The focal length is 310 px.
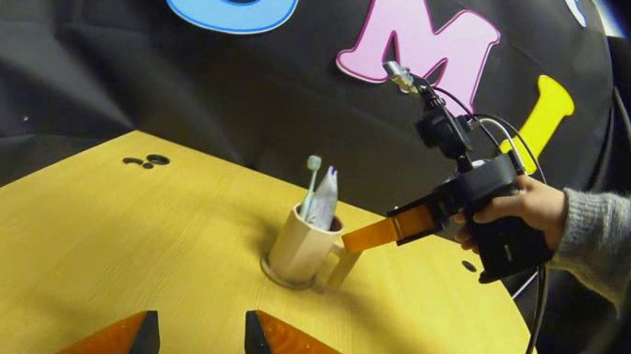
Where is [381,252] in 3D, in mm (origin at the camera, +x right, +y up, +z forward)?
(144, -169, 599)

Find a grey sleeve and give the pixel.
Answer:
(604,252)

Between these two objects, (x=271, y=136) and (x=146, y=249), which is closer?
(x=146, y=249)

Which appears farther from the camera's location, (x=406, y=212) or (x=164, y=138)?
(x=164, y=138)

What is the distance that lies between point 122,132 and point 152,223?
394mm

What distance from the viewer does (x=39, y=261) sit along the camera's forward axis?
20.6 centimetres

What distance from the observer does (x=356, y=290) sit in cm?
43.1

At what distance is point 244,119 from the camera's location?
0.65 meters

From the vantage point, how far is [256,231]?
1.557ft

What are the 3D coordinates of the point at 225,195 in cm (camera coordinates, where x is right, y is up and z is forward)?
(-16.6, -4.0, 53.8)

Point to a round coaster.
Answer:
(276, 278)

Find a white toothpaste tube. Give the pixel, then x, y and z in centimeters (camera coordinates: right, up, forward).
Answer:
(324, 196), at (1.3, -2.8, 38.7)

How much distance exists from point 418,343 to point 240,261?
0.30 metres

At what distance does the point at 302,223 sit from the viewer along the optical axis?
1.208 ft

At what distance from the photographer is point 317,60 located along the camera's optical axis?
58.7cm

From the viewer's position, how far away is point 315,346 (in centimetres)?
11.6

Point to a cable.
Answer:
(531, 346)

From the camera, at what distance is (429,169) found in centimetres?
71.9

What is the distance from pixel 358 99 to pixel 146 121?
496 millimetres

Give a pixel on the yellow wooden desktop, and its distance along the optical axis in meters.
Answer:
[96, 252], 0.269 meters

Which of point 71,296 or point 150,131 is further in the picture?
point 150,131

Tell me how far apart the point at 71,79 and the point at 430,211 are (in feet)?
2.46
